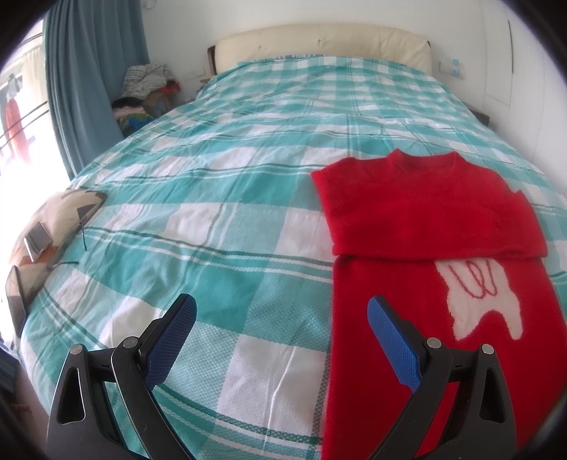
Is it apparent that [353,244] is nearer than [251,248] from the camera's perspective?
Yes

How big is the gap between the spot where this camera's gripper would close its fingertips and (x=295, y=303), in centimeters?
6.6

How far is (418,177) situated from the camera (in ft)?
0.952

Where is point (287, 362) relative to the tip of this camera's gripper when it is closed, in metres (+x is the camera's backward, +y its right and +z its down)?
(-0.021, 0.006, 0.065)

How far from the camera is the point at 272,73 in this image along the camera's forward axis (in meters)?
1.084

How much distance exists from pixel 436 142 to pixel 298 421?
574mm

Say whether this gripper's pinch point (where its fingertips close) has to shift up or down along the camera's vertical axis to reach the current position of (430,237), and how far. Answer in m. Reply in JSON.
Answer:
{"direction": "up", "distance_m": 0.032}

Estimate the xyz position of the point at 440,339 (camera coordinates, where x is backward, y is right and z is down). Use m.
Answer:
(-0.133, 0.135, 0.088)

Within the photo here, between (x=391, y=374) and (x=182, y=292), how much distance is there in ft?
0.685

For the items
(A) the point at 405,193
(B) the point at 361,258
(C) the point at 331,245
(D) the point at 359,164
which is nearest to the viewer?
(B) the point at 361,258

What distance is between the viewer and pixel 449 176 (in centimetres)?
28.2

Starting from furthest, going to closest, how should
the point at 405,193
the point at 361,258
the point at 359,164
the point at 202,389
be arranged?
1. the point at 359,164
2. the point at 405,193
3. the point at 361,258
4. the point at 202,389

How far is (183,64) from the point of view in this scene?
1398 millimetres

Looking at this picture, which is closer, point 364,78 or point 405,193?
point 405,193

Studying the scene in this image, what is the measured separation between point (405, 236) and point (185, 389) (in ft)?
0.874

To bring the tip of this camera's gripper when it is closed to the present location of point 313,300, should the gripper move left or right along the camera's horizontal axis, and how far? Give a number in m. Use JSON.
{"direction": "right", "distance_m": 0.029}

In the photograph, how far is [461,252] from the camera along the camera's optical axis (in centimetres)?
18.4

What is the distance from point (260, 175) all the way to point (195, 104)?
3.664 ft

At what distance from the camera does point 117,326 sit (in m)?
0.179

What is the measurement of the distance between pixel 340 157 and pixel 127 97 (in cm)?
201.8

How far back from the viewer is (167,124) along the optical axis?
80.2 centimetres

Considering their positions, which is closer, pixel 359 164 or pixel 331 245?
pixel 331 245

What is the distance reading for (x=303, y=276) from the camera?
0.689ft

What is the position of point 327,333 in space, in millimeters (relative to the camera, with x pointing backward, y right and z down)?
(-167, 39, 82)

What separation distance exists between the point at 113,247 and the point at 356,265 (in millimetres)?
348

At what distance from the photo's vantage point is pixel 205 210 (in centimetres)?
29.7

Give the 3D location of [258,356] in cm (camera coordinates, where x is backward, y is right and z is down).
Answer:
(-15.6, -1.8, 9.7)
